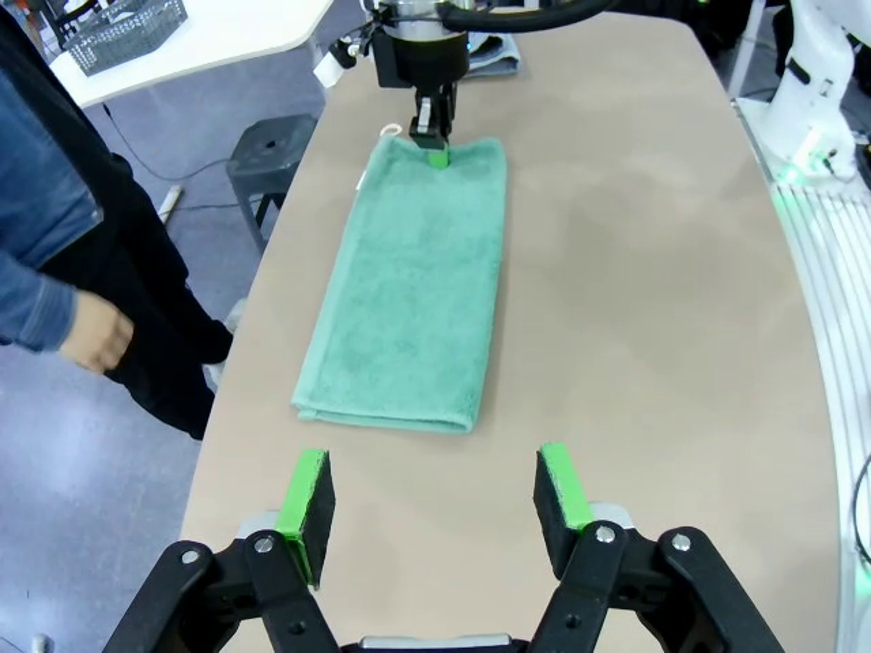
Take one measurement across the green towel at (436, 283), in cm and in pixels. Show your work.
Real span ≈ 16.8 cm
Opposite edges: (333, 270), (495, 291)
Span in the image = √((495 − 333)² + (291 − 270)²) = 163 px
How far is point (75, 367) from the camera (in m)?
1.589
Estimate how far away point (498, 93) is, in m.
0.621
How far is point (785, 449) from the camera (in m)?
0.355
